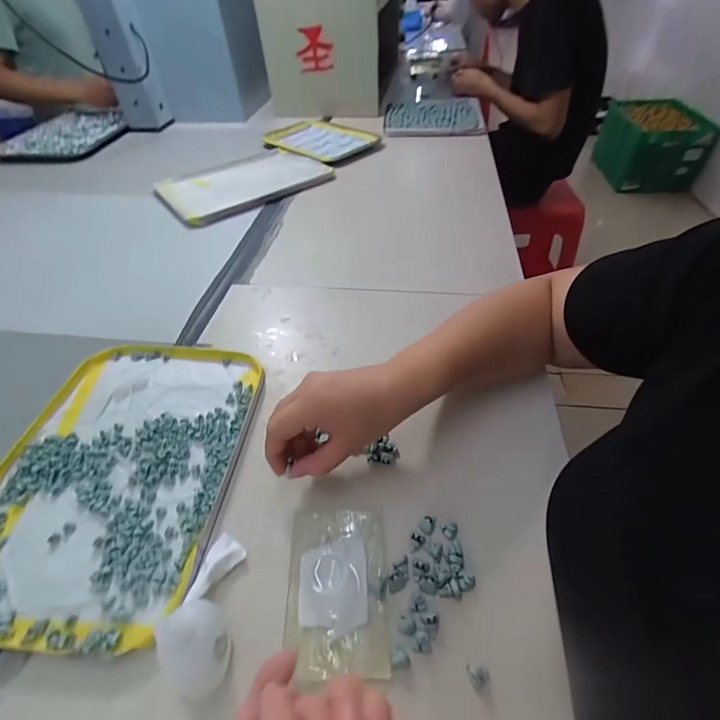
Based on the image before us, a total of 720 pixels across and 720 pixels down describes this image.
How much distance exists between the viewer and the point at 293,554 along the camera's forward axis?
0.289 m

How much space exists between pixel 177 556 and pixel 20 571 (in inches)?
4.60

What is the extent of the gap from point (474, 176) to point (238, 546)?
100.6 cm

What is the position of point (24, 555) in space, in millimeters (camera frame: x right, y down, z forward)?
(-259, 151, 299)

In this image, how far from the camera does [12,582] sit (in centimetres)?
28.5

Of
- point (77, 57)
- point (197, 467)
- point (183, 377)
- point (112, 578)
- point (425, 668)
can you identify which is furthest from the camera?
point (77, 57)

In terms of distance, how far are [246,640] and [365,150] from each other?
0.903m

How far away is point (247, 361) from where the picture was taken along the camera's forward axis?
1.421 ft

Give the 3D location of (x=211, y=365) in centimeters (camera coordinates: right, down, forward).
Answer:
(-16.7, 0.6, 43.5)

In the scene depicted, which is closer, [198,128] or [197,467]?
[197,467]

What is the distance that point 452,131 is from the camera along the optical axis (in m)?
0.950

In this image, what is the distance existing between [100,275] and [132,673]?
85.0 centimetres

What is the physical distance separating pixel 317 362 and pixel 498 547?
252 mm

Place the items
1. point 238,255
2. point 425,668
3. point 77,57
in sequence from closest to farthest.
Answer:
point 425,668, point 238,255, point 77,57

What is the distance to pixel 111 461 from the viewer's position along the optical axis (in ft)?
1.150

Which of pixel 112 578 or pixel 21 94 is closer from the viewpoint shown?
pixel 112 578

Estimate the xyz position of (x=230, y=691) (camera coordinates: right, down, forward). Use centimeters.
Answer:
(-8.1, 20.7, 24.3)

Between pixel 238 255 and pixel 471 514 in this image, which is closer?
pixel 471 514

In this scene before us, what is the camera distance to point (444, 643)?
255mm

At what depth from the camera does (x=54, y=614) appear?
27.0 cm

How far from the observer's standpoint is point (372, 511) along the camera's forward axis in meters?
0.313

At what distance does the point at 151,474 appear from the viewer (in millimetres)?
337

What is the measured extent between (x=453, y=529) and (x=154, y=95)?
1263 mm
